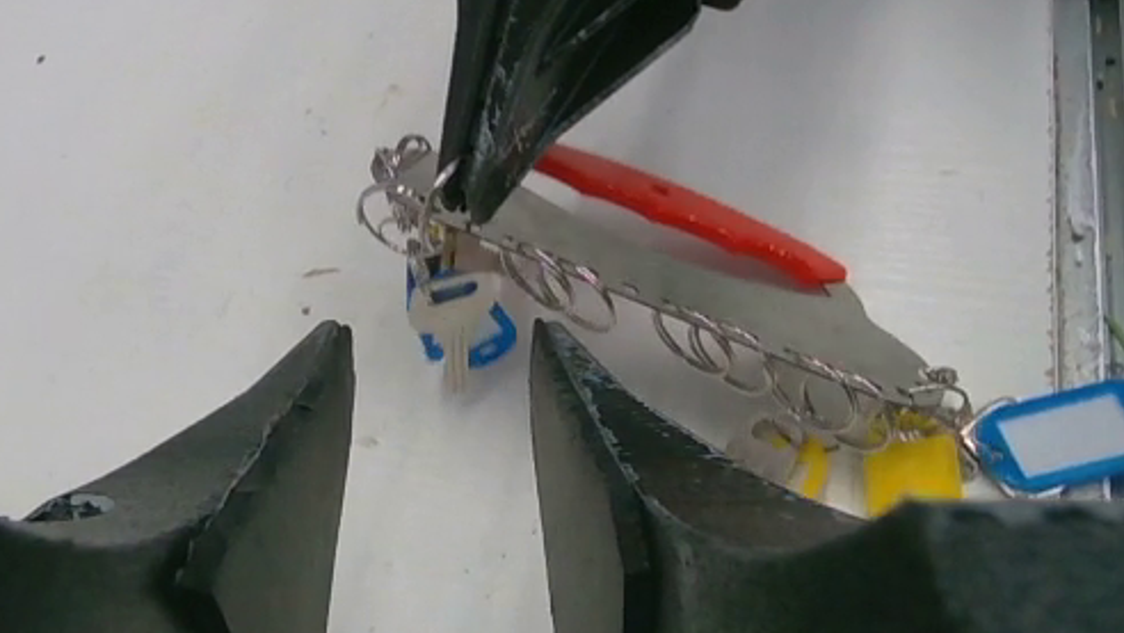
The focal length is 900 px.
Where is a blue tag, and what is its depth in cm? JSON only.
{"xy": [1100, 430], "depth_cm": 22.2}
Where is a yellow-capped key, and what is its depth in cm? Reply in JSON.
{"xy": [908, 469], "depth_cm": 22.4}
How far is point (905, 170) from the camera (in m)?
0.278
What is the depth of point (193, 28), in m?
0.453
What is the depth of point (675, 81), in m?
0.329
